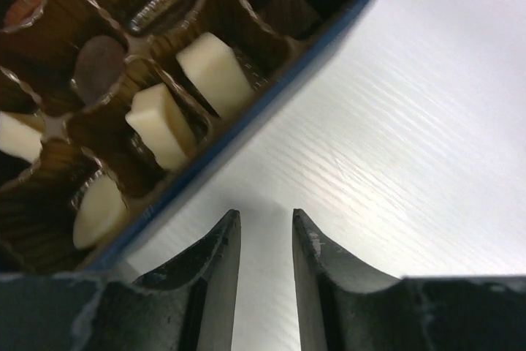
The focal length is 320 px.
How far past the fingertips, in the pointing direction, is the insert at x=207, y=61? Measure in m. 0.032
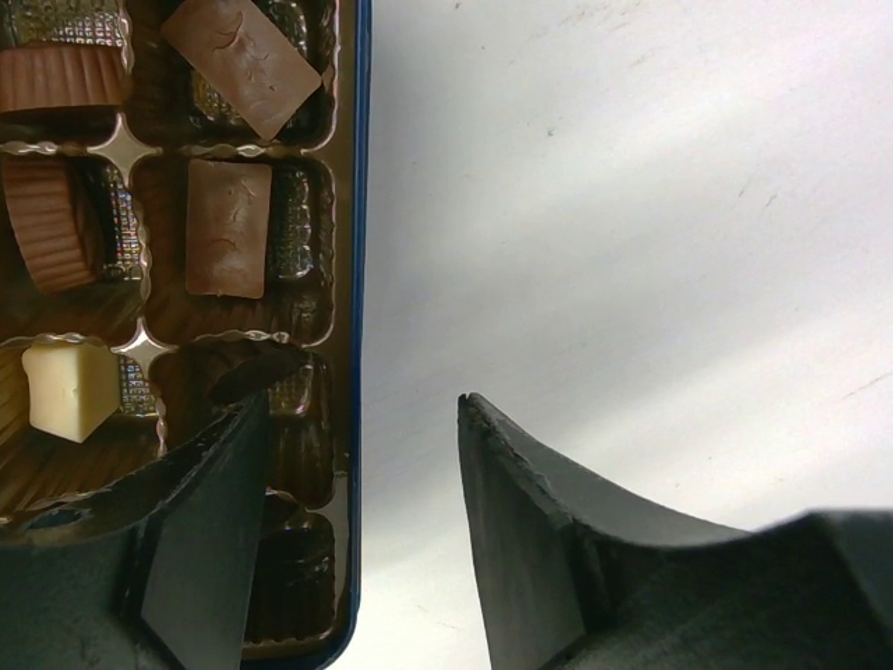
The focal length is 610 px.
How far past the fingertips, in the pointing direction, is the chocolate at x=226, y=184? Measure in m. 0.043
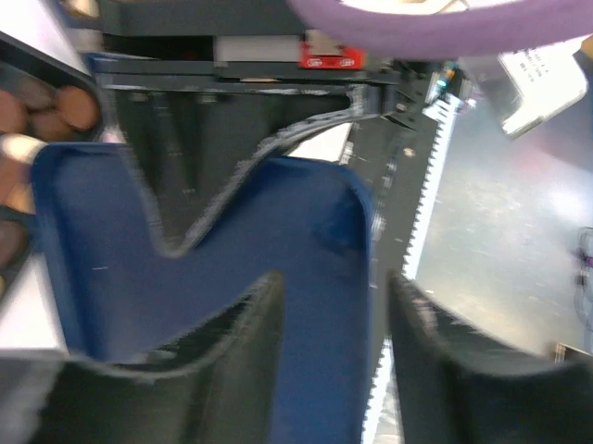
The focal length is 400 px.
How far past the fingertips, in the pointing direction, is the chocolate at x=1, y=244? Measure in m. 0.100
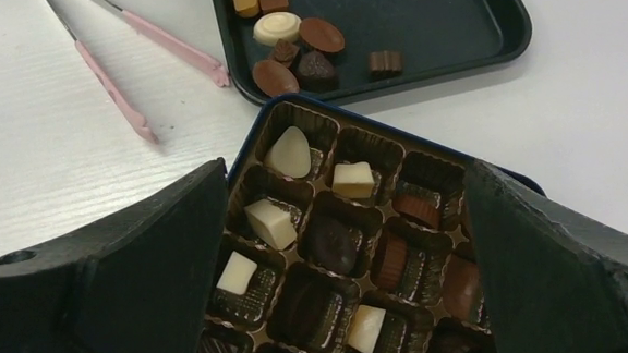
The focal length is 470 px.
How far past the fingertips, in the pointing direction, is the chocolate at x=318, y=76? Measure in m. 0.158
